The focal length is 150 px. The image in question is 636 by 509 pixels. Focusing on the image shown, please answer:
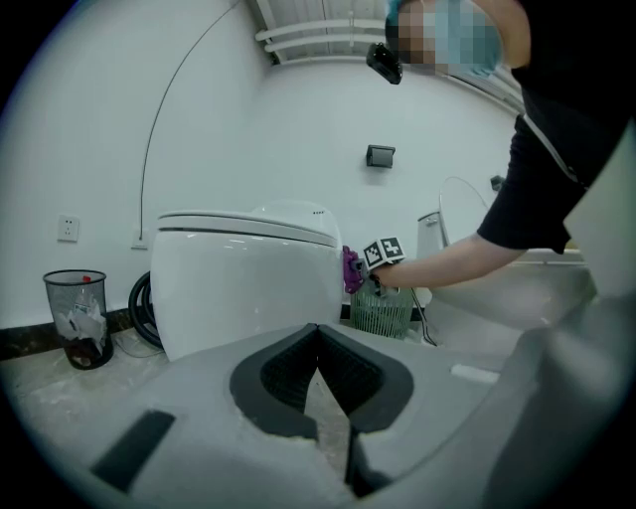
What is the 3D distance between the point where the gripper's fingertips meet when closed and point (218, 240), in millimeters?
130

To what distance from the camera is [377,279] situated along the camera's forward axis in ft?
1.251

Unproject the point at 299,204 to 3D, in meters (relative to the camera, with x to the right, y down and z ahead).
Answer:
(-0.077, -0.208, 0.625)

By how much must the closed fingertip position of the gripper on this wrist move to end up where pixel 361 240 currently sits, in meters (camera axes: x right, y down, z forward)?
(0.255, -0.130, 0.776)

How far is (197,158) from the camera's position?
0.669 metres

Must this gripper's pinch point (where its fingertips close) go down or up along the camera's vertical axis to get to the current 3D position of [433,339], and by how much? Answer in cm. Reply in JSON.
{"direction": "down", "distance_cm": 32.4}

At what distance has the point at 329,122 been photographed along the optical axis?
0.914m

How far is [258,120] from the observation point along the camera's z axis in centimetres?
98.9

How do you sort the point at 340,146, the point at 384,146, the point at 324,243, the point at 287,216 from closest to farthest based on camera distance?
the point at 324,243 < the point at 287,216 < the point at 384,146 < the point at 340,146

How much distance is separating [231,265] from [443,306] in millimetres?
742

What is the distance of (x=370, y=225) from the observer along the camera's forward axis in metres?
0.881

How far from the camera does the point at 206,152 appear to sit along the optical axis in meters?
0.719

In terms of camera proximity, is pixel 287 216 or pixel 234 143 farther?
pixel 234 143

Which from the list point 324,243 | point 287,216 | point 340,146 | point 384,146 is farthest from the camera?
point 340,146

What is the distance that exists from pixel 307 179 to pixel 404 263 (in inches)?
33.01

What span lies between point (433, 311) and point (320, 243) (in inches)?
26.67

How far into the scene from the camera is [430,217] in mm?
561

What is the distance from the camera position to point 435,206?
0.825 m

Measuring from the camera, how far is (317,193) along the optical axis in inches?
36.38

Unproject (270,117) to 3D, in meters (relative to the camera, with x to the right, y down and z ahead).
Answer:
(-0.390, -1.129, 0.978)

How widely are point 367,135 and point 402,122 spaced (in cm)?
34.5

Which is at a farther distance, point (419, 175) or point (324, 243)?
point (419, 175)

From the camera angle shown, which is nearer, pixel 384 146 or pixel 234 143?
pixel 384 146

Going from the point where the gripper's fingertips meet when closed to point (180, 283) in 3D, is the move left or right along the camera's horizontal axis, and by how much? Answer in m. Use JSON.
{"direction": "left", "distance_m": 0.158}

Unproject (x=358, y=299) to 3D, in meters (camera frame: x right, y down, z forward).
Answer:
(0.175, 0.203, 0.619)

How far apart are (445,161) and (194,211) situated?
141.5cm

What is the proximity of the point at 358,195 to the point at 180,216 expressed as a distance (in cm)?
92.1
